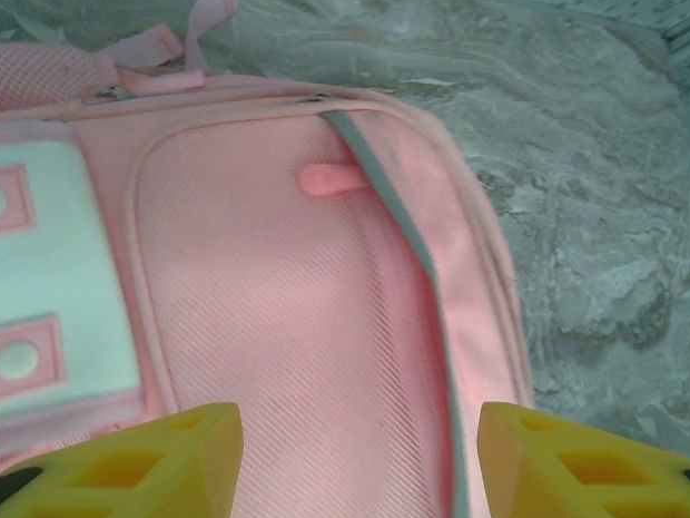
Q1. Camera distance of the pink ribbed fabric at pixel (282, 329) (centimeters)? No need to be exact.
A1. Approx. 18 cm.

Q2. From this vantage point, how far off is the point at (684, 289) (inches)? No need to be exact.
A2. Approx. 22 in.

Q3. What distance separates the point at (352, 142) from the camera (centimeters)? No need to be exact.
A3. Approx. 19 cm.

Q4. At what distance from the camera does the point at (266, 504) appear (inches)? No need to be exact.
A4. Approx. 7 in.

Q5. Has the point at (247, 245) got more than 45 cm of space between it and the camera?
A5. No.

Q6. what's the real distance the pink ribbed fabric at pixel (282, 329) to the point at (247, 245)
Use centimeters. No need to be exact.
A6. Approx. 4 cm.

